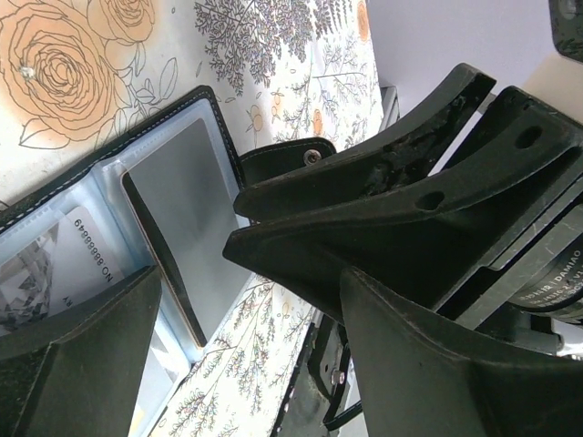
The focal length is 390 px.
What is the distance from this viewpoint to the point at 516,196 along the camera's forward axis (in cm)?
12.8

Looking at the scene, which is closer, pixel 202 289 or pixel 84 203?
pixel 84 203

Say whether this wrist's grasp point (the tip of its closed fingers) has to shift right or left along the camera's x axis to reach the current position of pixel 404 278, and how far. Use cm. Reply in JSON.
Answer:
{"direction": "right", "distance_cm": 5.9}

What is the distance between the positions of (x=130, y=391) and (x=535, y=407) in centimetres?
10.0

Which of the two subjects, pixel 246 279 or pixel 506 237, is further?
pixel 246 279

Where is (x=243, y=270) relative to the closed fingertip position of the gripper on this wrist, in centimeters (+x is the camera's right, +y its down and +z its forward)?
(-1.0, 0.7, 5.6)

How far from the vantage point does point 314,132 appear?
0.30 meters

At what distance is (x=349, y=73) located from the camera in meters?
0.38

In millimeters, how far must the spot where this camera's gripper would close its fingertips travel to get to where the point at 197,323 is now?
39

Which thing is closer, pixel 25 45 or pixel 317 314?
pixel 25 45

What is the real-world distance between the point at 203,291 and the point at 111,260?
0.164 feet

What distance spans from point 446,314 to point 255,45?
171 millimetres

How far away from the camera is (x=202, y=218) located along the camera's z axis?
16.8 centimetres

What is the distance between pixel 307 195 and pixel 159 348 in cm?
9.3

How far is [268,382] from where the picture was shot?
0.24 metres

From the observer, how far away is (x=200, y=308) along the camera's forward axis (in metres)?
0.17

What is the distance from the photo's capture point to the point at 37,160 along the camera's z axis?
0.360ft

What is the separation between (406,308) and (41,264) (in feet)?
0.34

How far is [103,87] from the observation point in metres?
0.13

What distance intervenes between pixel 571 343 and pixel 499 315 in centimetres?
6.7

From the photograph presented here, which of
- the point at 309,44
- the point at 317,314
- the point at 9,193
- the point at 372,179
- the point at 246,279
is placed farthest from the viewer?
the point at 317,314

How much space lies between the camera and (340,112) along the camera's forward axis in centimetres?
35.6

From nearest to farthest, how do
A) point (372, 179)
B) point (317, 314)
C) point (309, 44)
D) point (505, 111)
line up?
point (505, 111) → point (372, 179) → point (309, 44) → point (317, 314)

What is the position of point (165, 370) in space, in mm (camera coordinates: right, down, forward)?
(-51, 61, 152)

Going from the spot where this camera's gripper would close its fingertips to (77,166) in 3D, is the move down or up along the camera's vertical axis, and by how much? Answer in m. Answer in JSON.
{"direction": "up", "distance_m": 0.037}

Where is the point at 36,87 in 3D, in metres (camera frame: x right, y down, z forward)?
(-0.075, -0.039, 0.109)

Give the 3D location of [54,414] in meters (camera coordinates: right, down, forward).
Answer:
(-0.043, 0.036, 0.067)
